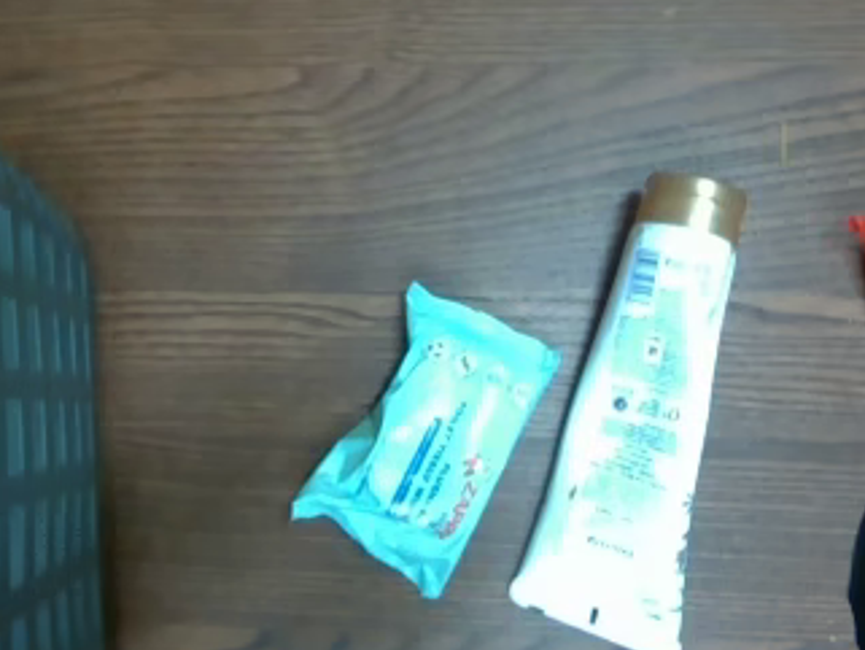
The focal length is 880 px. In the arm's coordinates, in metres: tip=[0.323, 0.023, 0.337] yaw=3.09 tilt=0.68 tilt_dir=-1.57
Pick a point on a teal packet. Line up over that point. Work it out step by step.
Teal packet: at (402, 481)
Going straight down, the gripper lands at: (405, 451)
Offset right in the picture: about -0.001 m
Offset up in the picture: about -0.013 m
Picture right, in the arm's axes = (cos(yaw), sin(yaw)) = (cos(3.09), sin(3.09)) = (-0.999, 0.052)
Picture up, in the arm's axes = (-sin(yaw), cos(yaw)) = (-0.052, -0.999)
Move = offset right * picture right + offset up * picture up = -0.001 * (-0.999, 0.052) + (-0.013) * (-0.052, -0.999) = (0.002, 0.013) m
Target = tip + move = (0.323, 0.023) + (0.002, 0.013) = (0.325, 0.036) m
Length of the move = sqrt(0.002^2 + 0.013^2) = 0.013 m
Lined up before moving (within 0.02 m)? 0.013 < 0.02, so yes
